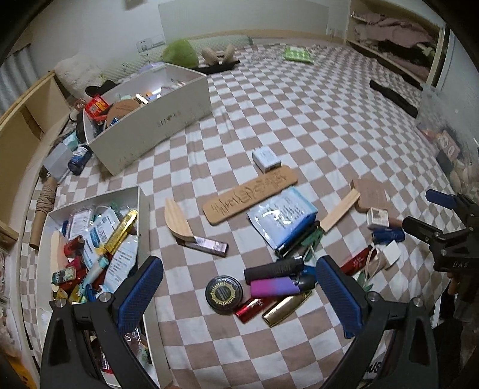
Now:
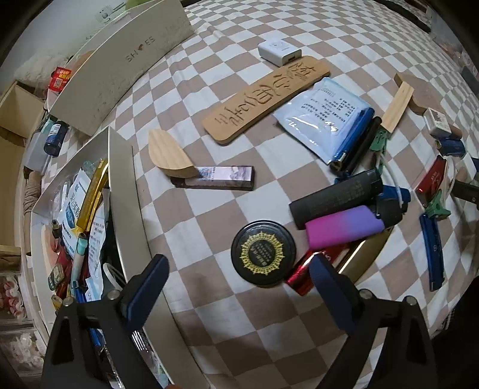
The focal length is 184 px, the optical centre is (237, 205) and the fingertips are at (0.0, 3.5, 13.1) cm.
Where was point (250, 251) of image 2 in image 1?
[216, 291]
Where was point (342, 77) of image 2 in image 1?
[305, 185]
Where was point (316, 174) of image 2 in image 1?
[265, 254]
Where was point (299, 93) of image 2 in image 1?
[269, 197]
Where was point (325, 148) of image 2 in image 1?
[274, 239]
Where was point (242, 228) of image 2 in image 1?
[214, 277]
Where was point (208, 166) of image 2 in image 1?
[201, 237]
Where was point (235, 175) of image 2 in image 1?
[216, 247]
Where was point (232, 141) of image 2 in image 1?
[218, 224]
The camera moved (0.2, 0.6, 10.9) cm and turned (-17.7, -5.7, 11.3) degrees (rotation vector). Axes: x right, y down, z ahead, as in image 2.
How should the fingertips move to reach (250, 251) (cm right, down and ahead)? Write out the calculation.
In image 1: (216, 291)
Lens distortion: too large to triangulate
Depth ≈ 13.0 cm
Right of the camera ≈ 0.9 cm
Down from the camera ≈ 3.4 cm
From the fingertips = (right, down, depth) − fingertips = (0.9, 3.4, 13.0) − (0.0, 3.5, 13.1) = (0.9, -0.1, -0.1) cm
Between the fingers? yes
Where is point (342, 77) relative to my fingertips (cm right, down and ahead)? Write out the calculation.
In image 1: (305, 185)
Lens distortion: too large to triangulate
Depth ≈ 15.5 cm
Right of the camera ≈ 12.7 cm
Down from the camera ≈ -15.5 cm
From the fingertips = (right, down, depth) − fingertips = (12.7, -15.5, 15.5) − (0.0, 3.5, 13.1) = (12.7, -19.0, 2.4) cm
Between the fingers? no
